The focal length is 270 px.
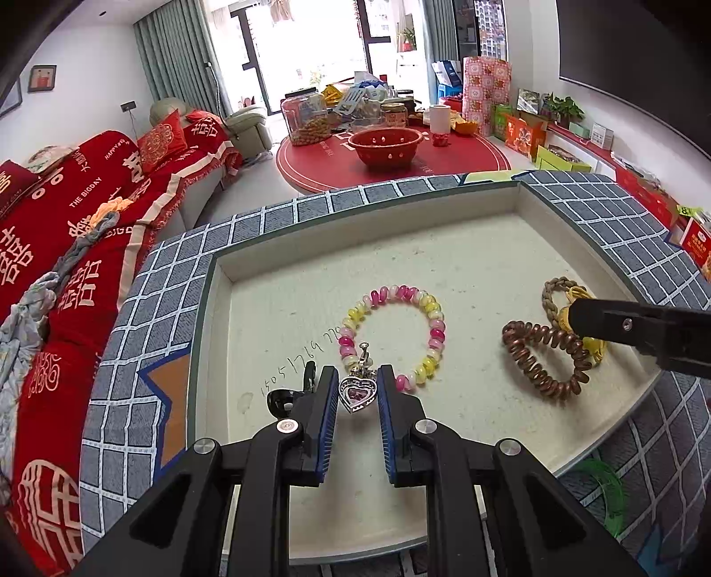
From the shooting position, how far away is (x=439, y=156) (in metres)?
0.627

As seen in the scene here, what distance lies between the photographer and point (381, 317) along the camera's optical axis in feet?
0.572

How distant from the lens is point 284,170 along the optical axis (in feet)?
2.324

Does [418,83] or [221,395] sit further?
[418,83]

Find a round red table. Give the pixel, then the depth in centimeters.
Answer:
(444,160), 60.4 centimeters

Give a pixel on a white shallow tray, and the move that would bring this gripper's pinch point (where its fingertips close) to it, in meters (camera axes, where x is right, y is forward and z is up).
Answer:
[213, 310], offset (-0.104, 0.047, 0.030)

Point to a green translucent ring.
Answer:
(608, 488)

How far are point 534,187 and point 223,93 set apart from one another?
126.59 inches

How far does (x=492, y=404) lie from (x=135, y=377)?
10.64 inches

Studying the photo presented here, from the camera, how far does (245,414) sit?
145 millimetres

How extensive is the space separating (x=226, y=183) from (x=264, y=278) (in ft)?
6.681

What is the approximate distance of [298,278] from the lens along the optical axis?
0.211m

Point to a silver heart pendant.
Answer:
(358, 392)

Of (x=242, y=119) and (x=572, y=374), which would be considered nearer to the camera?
(x=572, y=374)

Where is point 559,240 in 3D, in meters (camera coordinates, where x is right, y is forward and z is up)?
(0.176, 0.189, 0.055)

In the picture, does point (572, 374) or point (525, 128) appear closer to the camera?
point (572, 374)

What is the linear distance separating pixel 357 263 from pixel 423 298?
2.56 inches

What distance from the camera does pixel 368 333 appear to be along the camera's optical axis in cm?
16.8

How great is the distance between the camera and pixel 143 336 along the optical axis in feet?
0.670

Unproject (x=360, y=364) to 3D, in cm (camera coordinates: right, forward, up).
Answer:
(0.1, 14.8, -3.3)

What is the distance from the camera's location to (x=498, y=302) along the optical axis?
0.170 metres

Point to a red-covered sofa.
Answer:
(67, 231)
